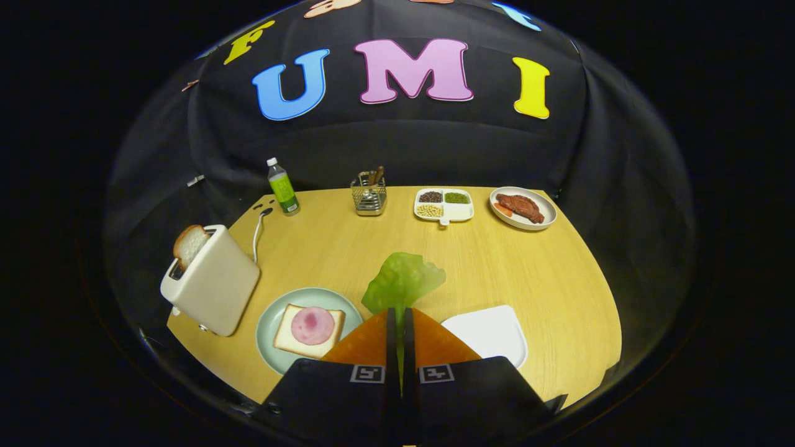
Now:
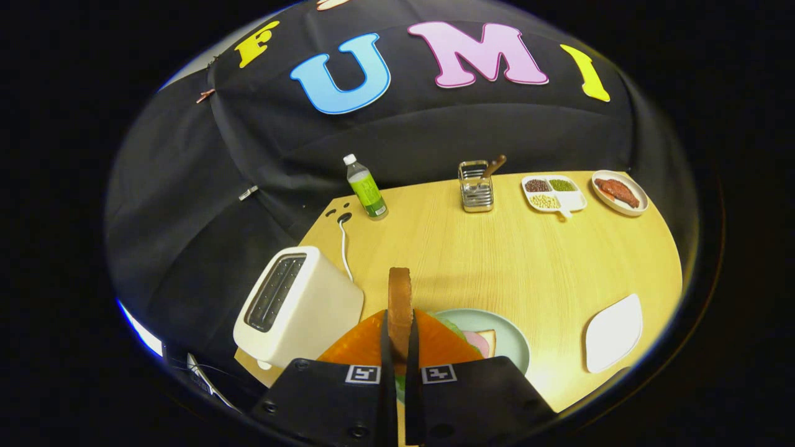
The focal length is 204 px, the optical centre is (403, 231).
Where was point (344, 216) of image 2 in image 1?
[266, 211]
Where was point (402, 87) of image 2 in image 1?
[333, 100]
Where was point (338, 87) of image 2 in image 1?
[283, 97]
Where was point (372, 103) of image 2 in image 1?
[304, 114]
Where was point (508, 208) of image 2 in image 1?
[396, 214]
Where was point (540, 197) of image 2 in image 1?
[427, 207]
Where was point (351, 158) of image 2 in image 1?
[273, 160]
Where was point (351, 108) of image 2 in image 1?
[287, 116]
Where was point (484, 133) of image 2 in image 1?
[396, 146]
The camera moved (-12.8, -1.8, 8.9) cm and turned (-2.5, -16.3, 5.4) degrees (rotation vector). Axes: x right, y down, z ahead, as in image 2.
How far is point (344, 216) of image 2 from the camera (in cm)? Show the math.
Match in image 1: (266, 211)
Lens distortion: too large to triangulate
Depth by eye ≈ 71.0 cm
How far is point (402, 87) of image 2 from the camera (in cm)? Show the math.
Match in image 1: (333, 100)
Lens distortion: too large to triangulate
Depth by eye ≈ 46.2 cm
